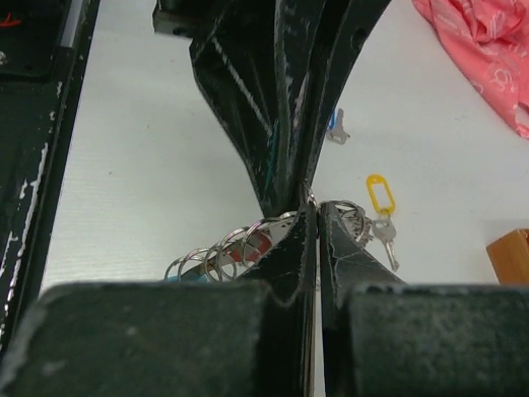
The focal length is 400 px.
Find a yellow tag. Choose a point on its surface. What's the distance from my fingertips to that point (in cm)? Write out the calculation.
Where the fingertips would meet: pixel (319, 210), depth: about 14.9 cm
Yellow tag: pixel (376, 180), depth: about 42.2 cm
Forward = object depth - fingertip depth = 42.2 - 14.9 = 27.3 cm
Right of the fingertips: about 5.7 cm
Down from the fingertips: about -0.1 cm
Distance = sqrt(forward^2 + right^2 + down^2) = sqrt(27.3^2 + 5.7^2 + (-0.1)^2) = 27.9 cm
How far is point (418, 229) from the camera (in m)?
0.41
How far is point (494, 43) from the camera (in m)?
0.61
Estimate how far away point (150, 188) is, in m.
0.33
